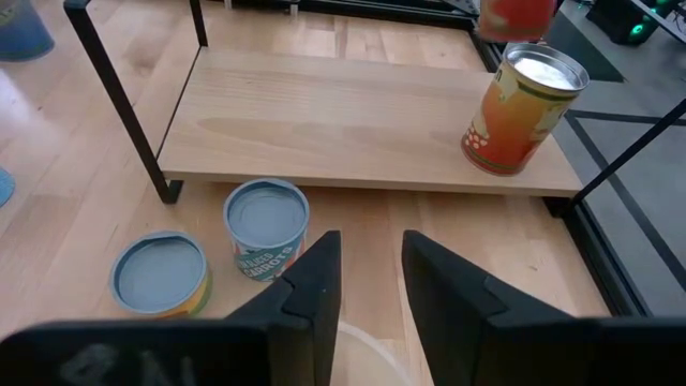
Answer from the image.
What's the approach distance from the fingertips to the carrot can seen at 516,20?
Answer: 25.5 cm
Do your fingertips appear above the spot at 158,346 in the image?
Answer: yes
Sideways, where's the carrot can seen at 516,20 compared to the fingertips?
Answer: right by 14.7 cm
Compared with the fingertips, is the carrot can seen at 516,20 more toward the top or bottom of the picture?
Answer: top
